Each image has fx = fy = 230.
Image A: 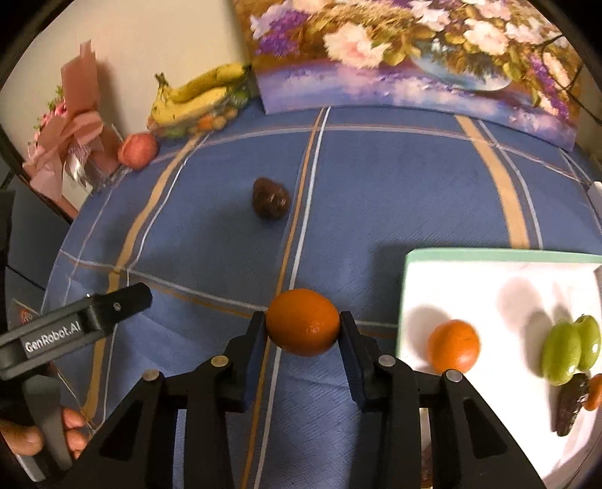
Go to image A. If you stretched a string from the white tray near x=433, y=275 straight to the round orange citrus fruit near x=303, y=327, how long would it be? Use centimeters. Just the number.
10.3
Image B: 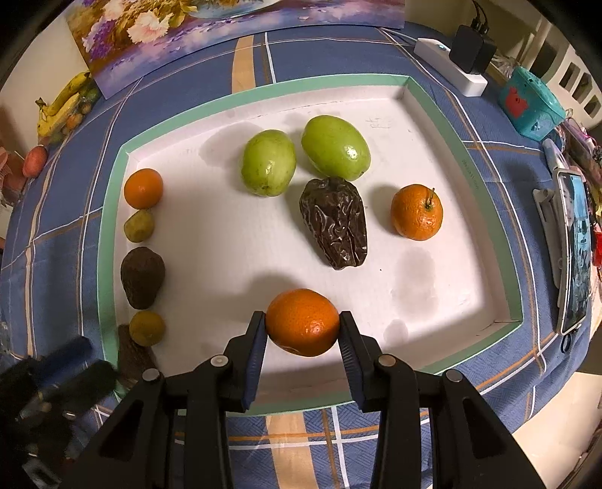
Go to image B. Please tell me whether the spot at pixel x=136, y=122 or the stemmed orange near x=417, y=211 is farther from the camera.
spot at pixel x=136, y=122
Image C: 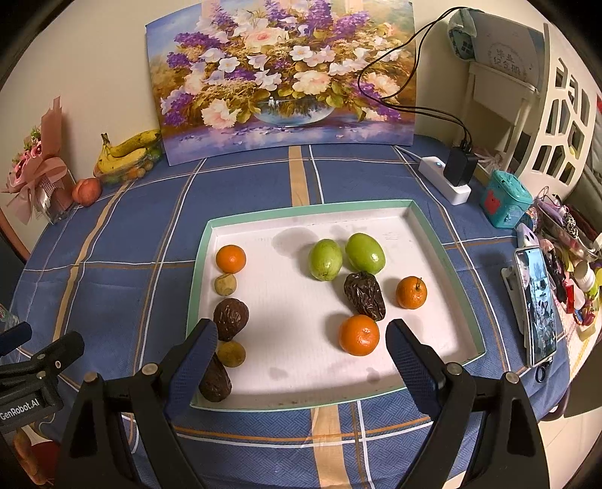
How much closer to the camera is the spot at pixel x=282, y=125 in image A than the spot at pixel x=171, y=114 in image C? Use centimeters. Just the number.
9.7
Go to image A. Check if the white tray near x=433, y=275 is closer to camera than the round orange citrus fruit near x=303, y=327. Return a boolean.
false
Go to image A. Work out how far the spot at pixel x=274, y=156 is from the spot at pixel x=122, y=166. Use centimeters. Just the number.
41.4
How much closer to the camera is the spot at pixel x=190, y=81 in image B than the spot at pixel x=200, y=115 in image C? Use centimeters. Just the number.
18.2
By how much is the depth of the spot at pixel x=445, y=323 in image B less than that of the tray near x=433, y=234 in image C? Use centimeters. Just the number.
12.8
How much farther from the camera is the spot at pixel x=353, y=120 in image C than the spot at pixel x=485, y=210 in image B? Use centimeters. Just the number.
29.2
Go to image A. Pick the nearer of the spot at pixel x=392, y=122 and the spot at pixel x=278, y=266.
spot at pixel x=278, y=266
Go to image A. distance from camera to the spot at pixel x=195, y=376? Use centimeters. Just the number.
6.6
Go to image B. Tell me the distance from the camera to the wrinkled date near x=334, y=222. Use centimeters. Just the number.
11.9
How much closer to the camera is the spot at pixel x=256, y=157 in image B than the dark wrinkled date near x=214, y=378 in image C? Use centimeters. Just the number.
4.3
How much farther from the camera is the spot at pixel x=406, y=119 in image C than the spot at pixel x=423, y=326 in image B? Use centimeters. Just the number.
28.0
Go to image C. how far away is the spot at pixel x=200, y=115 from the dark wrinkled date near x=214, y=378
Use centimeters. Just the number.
47.6
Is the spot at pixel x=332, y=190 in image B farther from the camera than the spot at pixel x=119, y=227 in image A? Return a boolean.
false
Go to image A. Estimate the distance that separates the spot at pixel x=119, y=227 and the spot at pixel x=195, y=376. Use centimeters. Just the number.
32.4
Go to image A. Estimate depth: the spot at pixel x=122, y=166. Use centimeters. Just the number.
38.1
